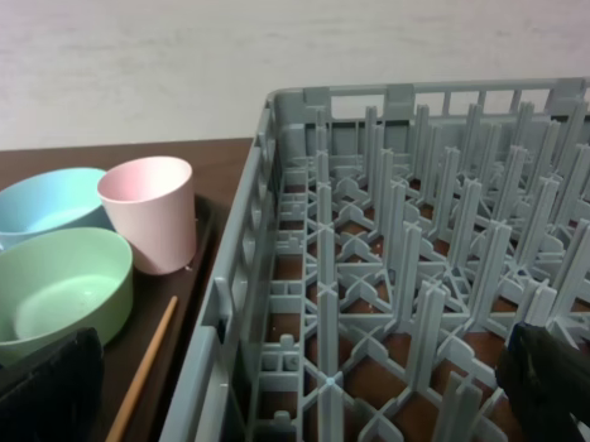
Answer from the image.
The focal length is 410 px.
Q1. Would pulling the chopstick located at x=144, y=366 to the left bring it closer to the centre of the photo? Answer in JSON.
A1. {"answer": "no"}

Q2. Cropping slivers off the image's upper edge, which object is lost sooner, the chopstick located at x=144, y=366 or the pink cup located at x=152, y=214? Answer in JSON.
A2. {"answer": "the pink cup"}

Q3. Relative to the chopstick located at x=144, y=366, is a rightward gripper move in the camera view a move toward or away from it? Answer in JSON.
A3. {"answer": "away from"}

